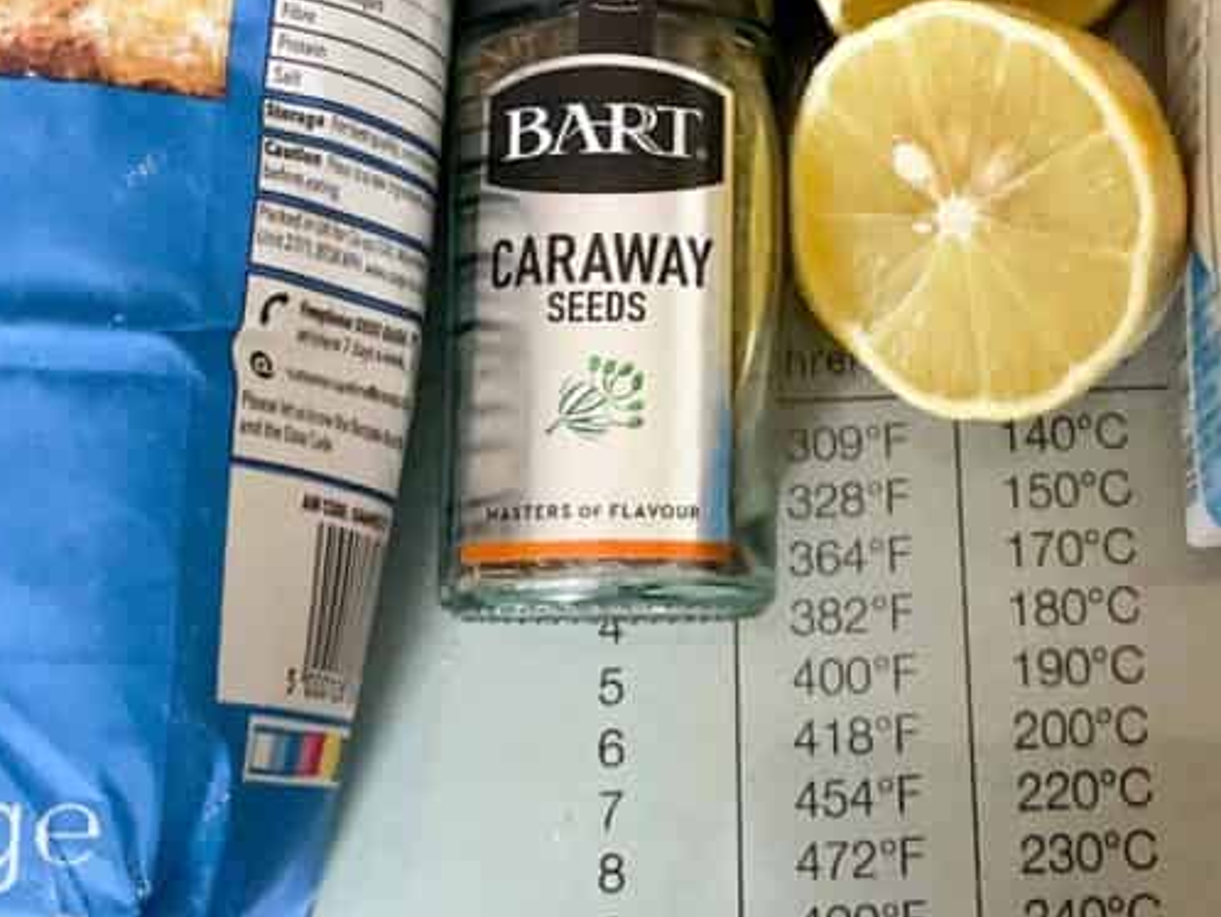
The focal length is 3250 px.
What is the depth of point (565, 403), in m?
0.432
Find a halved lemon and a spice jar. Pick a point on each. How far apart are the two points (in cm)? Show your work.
Halved lemon: pixel (981, 204), depth ≈ 43.5 cm
Spice jar: pixel (614, 204), depth ≈ 43.7 cm
Offset across the image ≈ 4.9 cm
Depth offset = 43.7 - 43.5 = 0.2 cm
Distance = √(offset across the image² + depth offset²) = √(4.9² + 0.2²) = 4.9 cm
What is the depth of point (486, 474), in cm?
43.7
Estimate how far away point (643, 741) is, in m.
0.456
